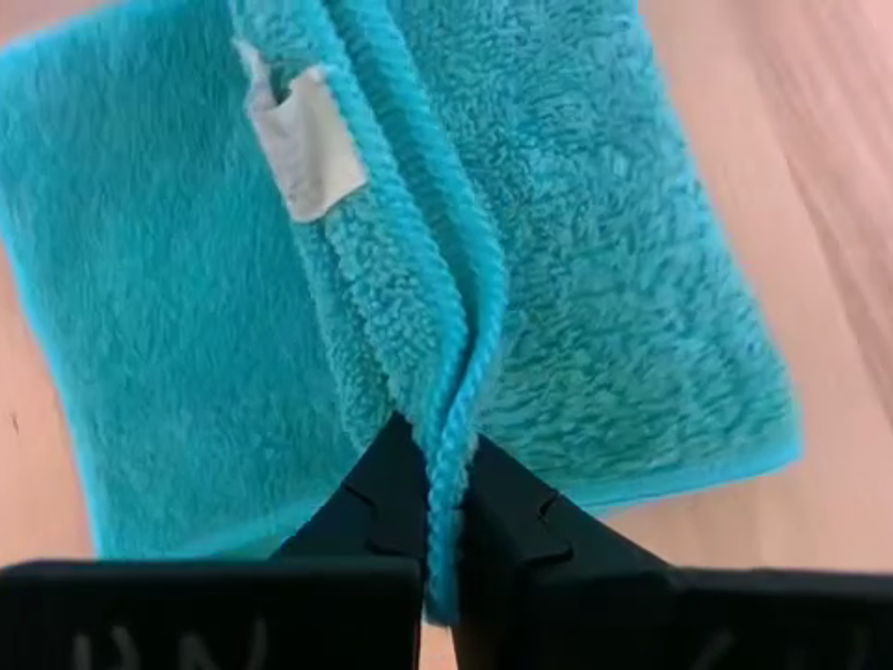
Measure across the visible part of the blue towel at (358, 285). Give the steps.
Physical span ≈ 15.5 cm
Edges: (59, 390), (692, 170)
Span in pixels = √((692 − 59)² + (390 − 170)²) = 670 px
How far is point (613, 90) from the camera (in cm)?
13.4
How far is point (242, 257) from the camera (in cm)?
14.0
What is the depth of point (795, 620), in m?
0.036
